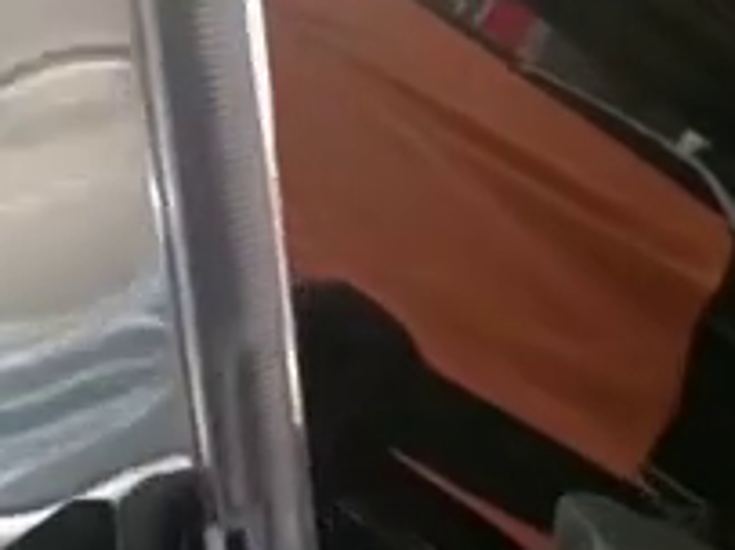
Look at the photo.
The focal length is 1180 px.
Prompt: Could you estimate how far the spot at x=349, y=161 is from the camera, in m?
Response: 2.896 m

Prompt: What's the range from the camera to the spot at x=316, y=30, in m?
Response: 3.112 m

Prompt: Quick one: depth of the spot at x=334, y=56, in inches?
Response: 121.1 in

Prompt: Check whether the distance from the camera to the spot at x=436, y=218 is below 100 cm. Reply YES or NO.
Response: NO

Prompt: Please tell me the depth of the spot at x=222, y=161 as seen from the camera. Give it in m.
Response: 0.114 m

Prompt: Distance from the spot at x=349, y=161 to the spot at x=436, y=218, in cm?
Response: 25.4 cm

